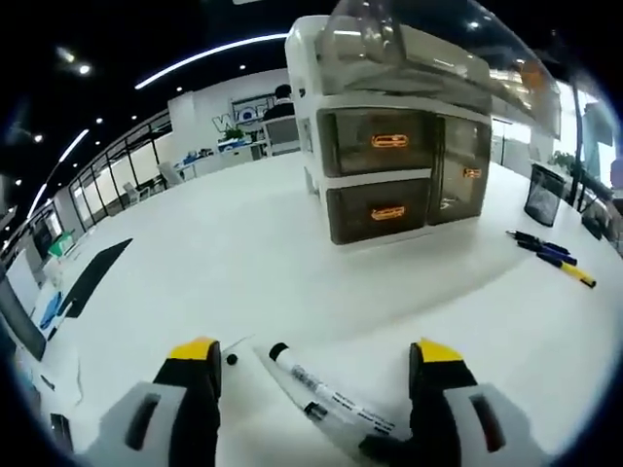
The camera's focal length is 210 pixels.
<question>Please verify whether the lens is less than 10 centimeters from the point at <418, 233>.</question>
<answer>No</answer>
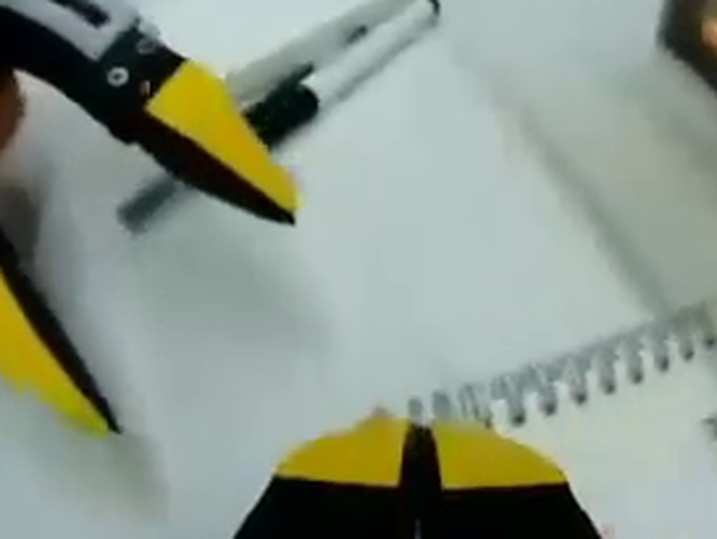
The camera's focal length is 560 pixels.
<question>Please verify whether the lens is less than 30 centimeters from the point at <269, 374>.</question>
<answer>Yes</answer>
